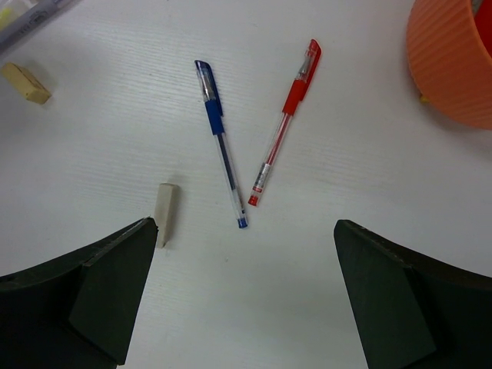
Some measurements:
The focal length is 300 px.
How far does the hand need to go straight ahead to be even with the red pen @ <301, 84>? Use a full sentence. The forward offset of the red pen @ <301, 84> from the gripper's fingertips along the approach axis is 149 mm.
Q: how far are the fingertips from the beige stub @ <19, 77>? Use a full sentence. Measured from the fingertips, the beige stub @ <19, 77> is 238 mm away.
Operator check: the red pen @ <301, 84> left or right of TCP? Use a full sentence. With the gripper as reference, the red pen @ <301, 84> sits to the right.
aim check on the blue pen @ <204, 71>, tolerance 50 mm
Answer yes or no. yes
